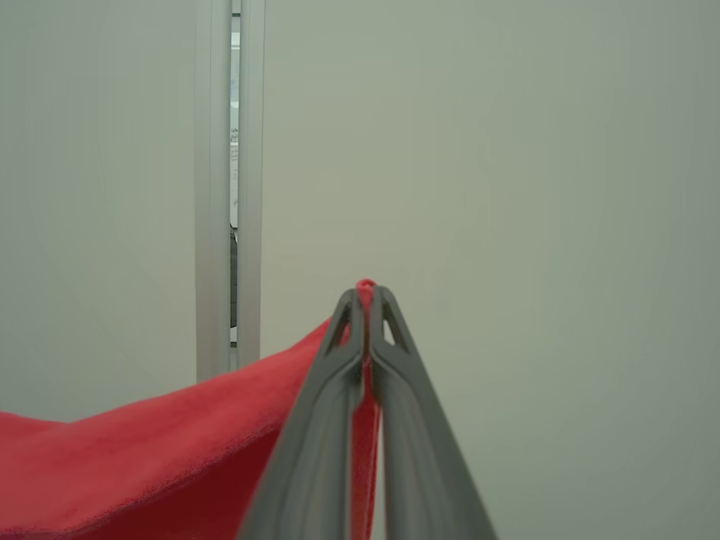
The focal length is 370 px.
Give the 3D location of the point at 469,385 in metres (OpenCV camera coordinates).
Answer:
(0.141, 0.149, 0.481)

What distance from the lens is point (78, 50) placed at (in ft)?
1.433

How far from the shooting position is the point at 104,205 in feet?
1.496

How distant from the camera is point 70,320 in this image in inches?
18.58

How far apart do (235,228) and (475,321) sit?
12.98 inches

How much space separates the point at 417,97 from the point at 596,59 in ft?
0.761

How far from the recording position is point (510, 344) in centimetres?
47.8

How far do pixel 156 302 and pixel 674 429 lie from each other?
698 mm

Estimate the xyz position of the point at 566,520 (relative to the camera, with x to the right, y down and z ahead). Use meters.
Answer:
(0.275, 0.334, 0.487)

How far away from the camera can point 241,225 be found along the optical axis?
1.536ft

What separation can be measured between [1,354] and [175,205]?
1.064 ft

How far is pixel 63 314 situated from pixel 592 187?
707 millimetres

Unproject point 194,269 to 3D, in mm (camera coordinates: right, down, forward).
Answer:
(-212, 0, 467)

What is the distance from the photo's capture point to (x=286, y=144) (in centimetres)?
46.4

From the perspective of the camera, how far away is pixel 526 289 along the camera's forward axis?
1.558 feet

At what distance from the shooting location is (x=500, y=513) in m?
0.486

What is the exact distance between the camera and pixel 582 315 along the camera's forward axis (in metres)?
0.475

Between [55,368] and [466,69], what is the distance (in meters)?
0.665
